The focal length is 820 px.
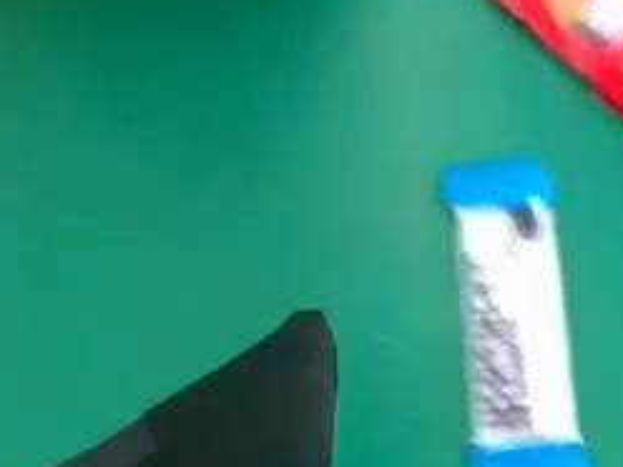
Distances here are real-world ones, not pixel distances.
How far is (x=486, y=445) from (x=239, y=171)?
0.111 meters

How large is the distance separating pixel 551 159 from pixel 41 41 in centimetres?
16.4

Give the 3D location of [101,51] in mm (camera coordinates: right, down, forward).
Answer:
(-64, -57, 269)

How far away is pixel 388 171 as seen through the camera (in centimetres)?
25.5

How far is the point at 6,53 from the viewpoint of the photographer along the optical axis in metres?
0.270

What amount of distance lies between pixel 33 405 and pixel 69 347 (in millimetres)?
18

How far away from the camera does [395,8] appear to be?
0.869ft

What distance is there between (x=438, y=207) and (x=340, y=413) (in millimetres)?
69

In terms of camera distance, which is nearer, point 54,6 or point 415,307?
point 415,307

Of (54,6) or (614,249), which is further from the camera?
(54,6)

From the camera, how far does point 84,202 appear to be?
0.852ft

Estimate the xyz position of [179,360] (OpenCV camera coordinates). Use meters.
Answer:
(-0.037, 0.037, 0.249)

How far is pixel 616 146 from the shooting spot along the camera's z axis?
0.251 m

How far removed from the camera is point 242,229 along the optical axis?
25.5cm

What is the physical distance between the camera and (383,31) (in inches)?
10.38

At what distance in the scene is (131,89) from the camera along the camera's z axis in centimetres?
26.6

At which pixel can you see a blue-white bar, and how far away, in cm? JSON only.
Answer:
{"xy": [506, 327], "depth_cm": 24.1}

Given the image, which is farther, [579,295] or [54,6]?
[54,6]
